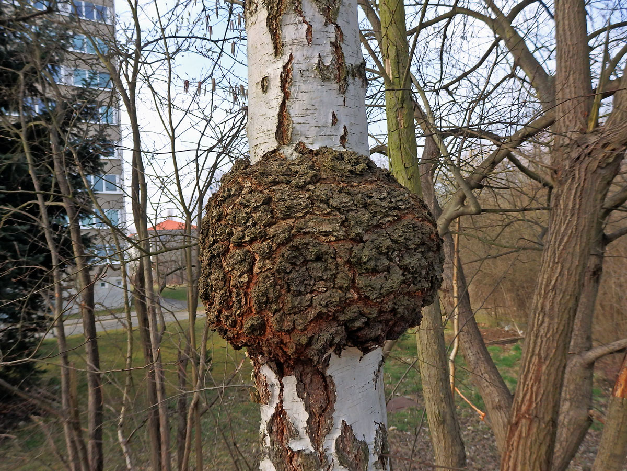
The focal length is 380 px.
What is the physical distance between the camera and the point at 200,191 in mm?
2992

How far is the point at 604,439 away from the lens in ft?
9.17

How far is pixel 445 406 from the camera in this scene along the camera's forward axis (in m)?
3.14

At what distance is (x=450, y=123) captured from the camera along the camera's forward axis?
319 centimetres

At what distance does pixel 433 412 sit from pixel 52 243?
11.0ft

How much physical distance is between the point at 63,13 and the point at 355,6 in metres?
3.22

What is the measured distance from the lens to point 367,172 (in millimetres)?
1013

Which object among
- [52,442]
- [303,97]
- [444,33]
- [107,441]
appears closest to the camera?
[303,97]

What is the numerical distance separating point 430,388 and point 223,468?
2.41m

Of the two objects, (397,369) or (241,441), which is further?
(397,369)

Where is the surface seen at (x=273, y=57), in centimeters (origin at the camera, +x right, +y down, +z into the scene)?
(-11, -47, 101)

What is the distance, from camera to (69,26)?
3.06 m

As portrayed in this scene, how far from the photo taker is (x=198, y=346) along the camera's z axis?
4172 mm

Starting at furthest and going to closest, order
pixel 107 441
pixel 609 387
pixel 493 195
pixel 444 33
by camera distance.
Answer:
pixel 609 387, pixel 493 195, pixel 444 33, pixel 107 441

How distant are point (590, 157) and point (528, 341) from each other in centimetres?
137

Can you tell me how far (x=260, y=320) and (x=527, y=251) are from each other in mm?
7890

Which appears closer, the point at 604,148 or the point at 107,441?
the point at 604,148

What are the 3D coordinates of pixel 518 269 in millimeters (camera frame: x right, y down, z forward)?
(4761, 795, 8891)

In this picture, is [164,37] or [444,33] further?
[444,33]

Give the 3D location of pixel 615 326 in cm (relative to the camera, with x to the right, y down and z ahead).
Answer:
(569, 172, 721)

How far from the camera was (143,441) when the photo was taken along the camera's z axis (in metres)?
3.06

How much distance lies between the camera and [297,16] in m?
1.00

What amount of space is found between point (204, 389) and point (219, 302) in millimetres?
1259
